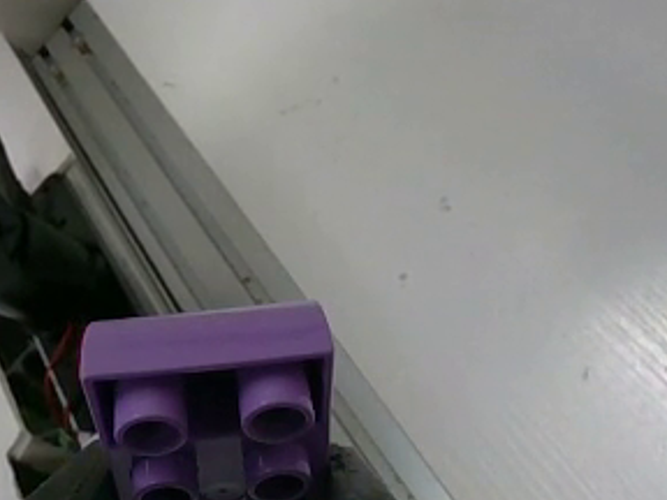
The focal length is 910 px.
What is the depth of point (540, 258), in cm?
40.1
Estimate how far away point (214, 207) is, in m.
0.543
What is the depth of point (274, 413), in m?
0.118
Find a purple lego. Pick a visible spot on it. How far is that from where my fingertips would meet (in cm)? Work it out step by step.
Where the fingertips would meet: at (222, 464), depth ≈ 14.9 cm
Purple lego: at (209, 406), depth ≈ 12.1 cm
Forward = object depth - fingertip depth = 12.1 - 14.9 = -2.8 cm
Right of the fingertips ≈ -0.1 cm
Down from the fingertips ≈ -1.1 cm
Total distance = sqrt(forward^2 + right^2 + down^2) = sqrt((-2.8)^2 + (-0.1)^2 + (-1.1)^2) = 3.0 cm
